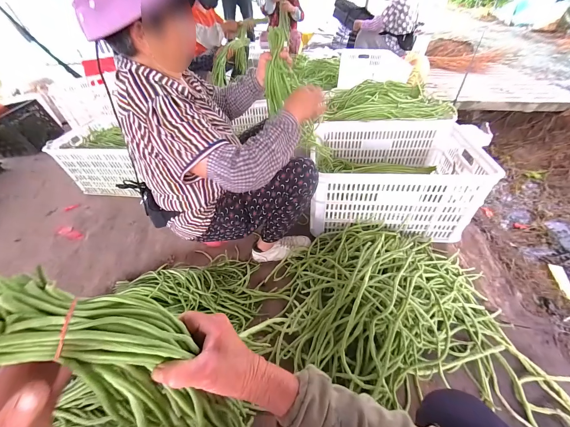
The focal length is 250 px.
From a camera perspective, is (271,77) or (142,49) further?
(271,77)

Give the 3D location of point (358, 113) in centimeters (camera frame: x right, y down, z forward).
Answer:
(36.9, -50.3, 123.4)

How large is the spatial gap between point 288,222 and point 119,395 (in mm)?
629

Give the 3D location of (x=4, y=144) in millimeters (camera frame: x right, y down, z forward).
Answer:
(-2182, -538, 1915)

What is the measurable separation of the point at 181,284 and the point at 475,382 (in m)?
0.935

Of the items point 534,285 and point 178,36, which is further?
point 534,285

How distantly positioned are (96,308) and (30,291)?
51 mm

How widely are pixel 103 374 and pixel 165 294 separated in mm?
653

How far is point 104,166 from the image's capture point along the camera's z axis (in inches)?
51.38

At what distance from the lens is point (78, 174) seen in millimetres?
1351

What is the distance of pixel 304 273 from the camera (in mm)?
884

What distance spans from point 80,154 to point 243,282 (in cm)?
111.3

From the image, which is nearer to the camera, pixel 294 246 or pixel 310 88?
pixel 310 88

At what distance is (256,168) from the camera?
0.569 meters

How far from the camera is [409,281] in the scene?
748 millimetres

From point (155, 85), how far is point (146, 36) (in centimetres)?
10.0

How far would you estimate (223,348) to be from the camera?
264mm

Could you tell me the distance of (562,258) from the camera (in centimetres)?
185.7

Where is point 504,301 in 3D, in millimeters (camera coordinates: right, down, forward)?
(784, 316, 878)

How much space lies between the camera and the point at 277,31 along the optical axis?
0.748 m

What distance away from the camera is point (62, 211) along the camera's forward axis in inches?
53.72

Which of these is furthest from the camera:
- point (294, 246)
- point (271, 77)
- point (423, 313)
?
point (294, 246)

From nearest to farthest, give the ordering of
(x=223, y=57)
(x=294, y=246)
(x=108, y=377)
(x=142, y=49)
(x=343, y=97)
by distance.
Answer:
(x=108, y=377), (x=142, y=49), (x=294, y=246), (x=343, y=97), (x=223, y=57)
